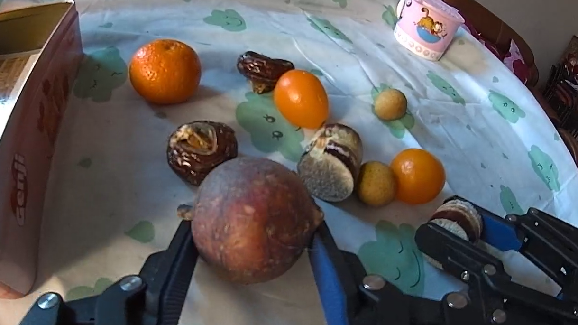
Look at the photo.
Drawing a vertical line through the pink cartoon cup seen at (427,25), how many of the large brown round fruit seen at (256,216) and the pink cartoon cup lie strictly to its right in the picture: none or one?
Answer: none
Which side edge of the frame is the pink cartoon cup farthest from: left or right?
Answer: left
For a loop over y counting up from 0 in top-left-origin pixel coordinates, which is reached first, the large brown round fruit seen at (256,216) or the pink cartoon cup?
Answer: the pink cartoon cup
